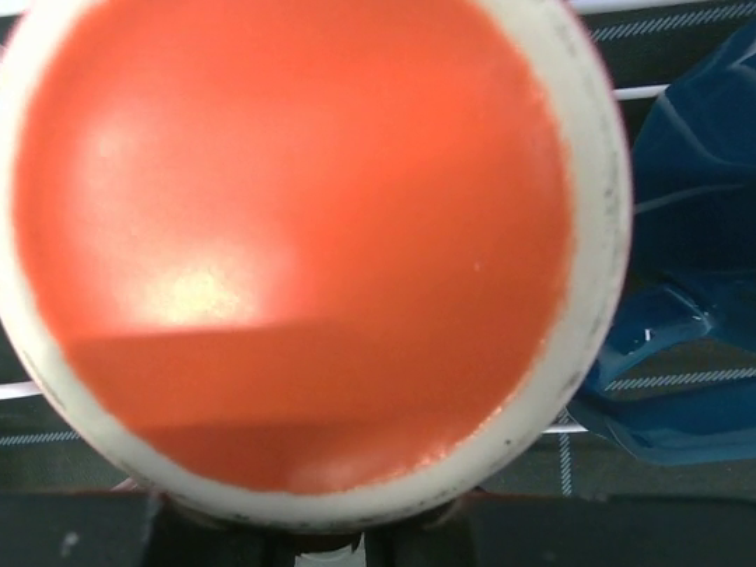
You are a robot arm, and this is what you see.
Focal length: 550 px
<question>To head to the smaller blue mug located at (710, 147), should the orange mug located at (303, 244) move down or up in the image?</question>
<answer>Up</answer>
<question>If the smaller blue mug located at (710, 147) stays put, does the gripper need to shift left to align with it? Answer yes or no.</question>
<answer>No</answer>
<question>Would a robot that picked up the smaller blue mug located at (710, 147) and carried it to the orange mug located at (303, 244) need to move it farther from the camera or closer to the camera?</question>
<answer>Closer</answer>
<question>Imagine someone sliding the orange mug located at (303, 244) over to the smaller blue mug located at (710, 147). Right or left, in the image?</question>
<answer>Right</answer>
